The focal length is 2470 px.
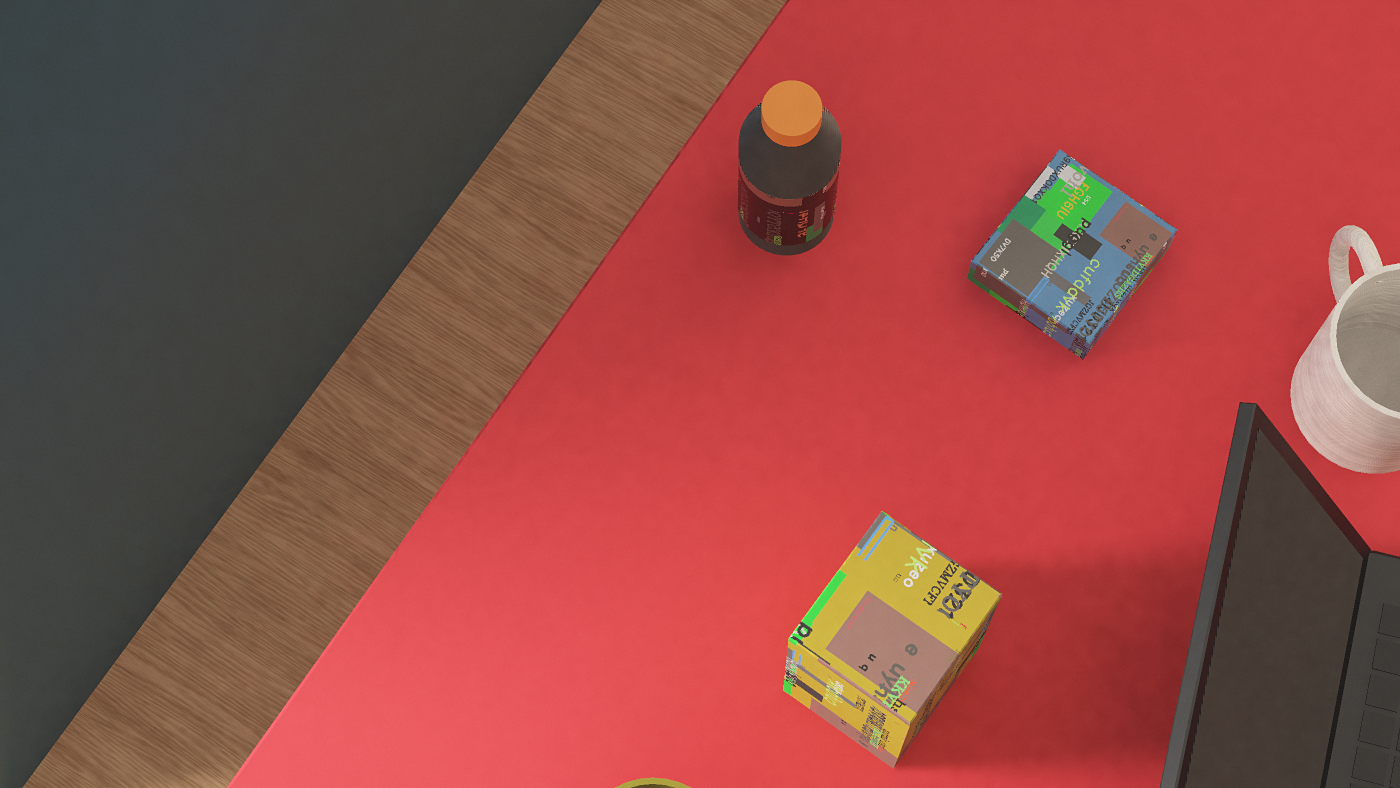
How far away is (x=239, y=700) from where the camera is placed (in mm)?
2052

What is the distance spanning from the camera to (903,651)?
3.749 ft

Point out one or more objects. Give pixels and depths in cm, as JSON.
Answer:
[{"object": "bottle", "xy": [788, 170], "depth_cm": 124.0}]

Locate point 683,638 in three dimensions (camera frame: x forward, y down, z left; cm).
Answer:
(127.1, 12.6, 0.8)

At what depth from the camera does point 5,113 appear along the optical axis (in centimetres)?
140.2

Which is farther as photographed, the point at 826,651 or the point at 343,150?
the point at 343,150

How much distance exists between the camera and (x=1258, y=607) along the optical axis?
1.13 m

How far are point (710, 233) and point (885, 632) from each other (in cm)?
28.9

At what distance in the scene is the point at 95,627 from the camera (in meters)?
1.98

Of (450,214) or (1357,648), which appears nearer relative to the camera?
(1357,648)

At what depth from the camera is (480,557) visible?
4.218 feet

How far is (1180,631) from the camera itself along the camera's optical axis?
1.27m

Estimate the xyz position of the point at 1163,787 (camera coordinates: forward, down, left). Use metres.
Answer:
(1.066, 0.170, -0.200)

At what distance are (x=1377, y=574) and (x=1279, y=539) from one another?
138 millimetres

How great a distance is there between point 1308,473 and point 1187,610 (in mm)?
123

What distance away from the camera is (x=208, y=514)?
6.786ft

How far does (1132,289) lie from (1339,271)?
10.8 cm
